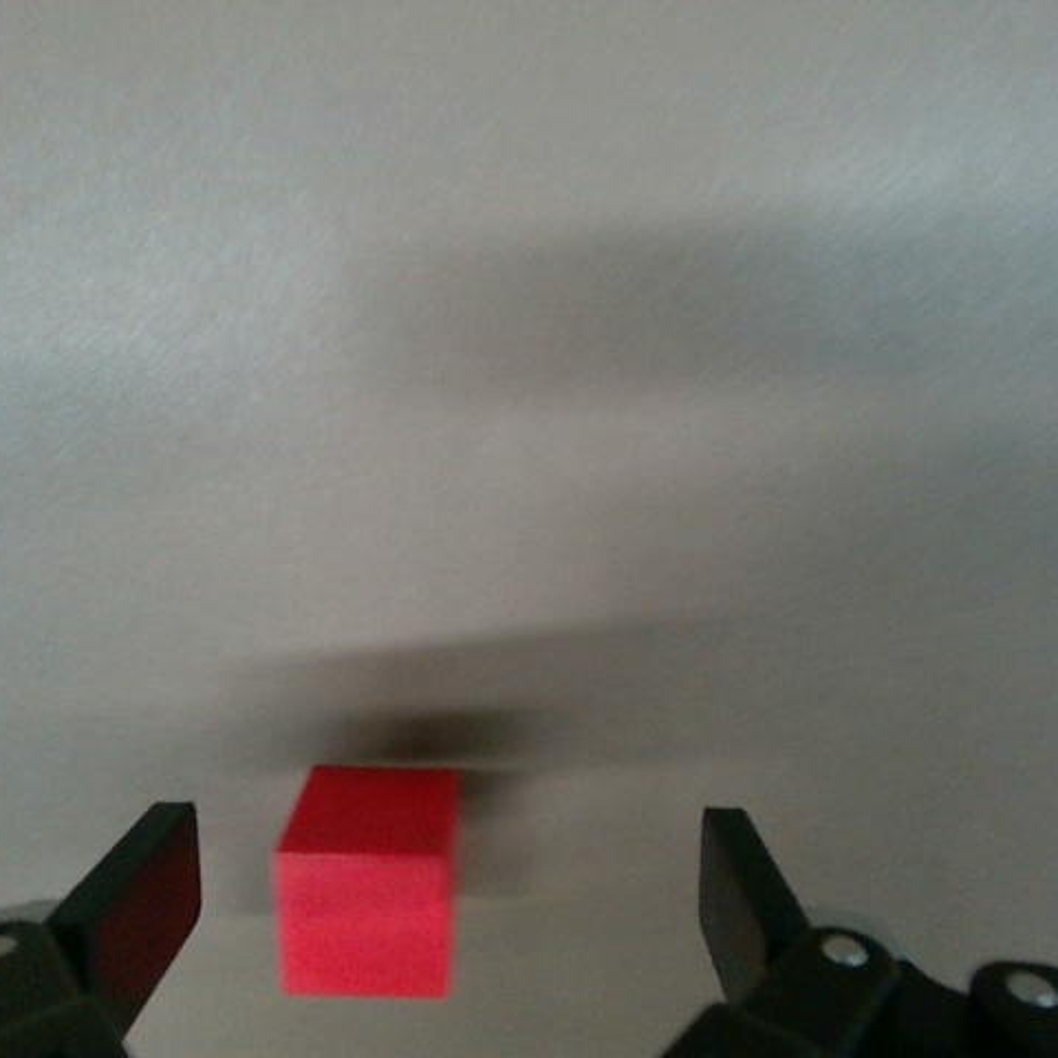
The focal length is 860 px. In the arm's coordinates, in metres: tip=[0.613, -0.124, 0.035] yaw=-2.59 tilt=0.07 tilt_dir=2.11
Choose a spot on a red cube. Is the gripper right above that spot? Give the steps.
Red cube: at (364, 854)
Spot straight below the gripper: (453, 861)
Gap right in the image ≈ -0.014 m
Gap up in the image ≈ 0.009 m
Image right, in the arm's axes = (cos(yaw), sin(yaw)) = (cos(-2.59), sin(-2.59)) = (-0.852, -0.524)
Image up, in the arm's axes = (-sin(yaw), cos(yaw)) = (0.524, -0.852)
Move = gap right × image right + gap up × image up = -0.014 × (-0.852, -0.524) + 0.009 × (0.524, -0.852) = (0.017, 0.000) m
Target = tip + move = (0.613, -0.124) + (0.017, 0.000) = (0.630, -0.124) m
Length of the move = √(0.017² + 0.000²) = 0.017 m
Lined up (within 0.02 m)? 0.017 < 0.02, so yes
